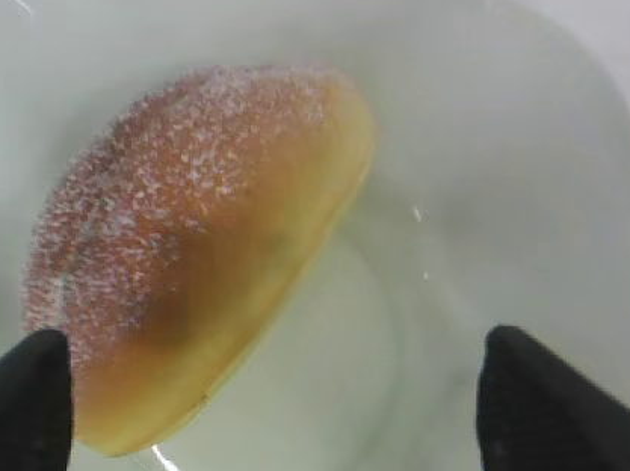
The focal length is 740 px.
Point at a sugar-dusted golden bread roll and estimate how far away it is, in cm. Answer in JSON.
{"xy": [200, 249], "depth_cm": 16.5}
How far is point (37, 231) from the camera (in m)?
0.19
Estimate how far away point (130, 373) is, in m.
0.17
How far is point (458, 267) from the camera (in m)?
0.22
